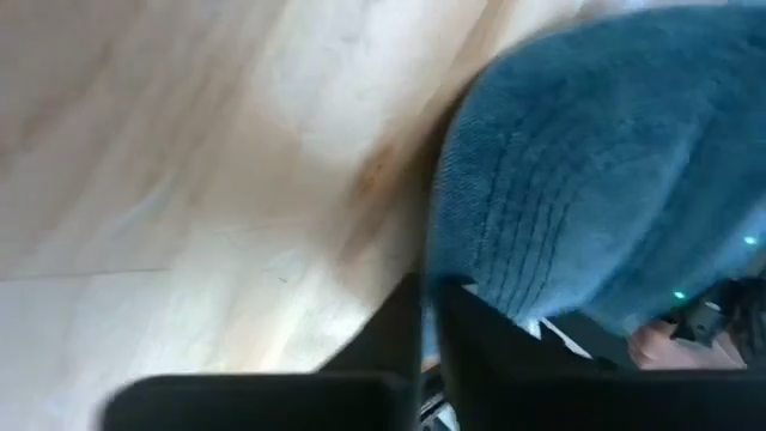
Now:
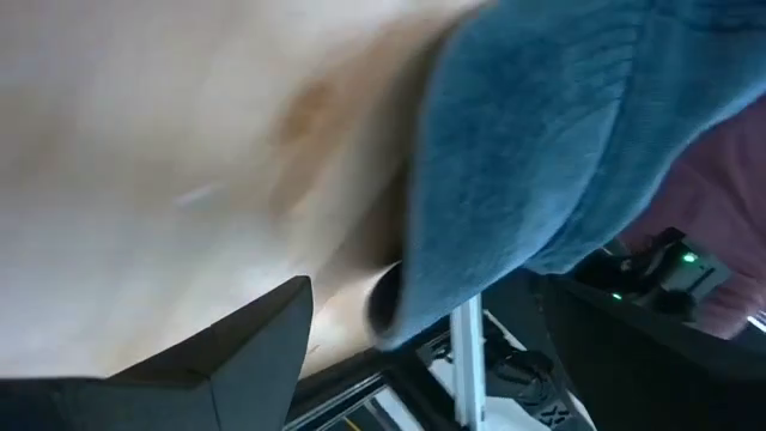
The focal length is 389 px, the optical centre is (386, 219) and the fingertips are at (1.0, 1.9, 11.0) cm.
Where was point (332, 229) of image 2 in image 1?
[395, 265]
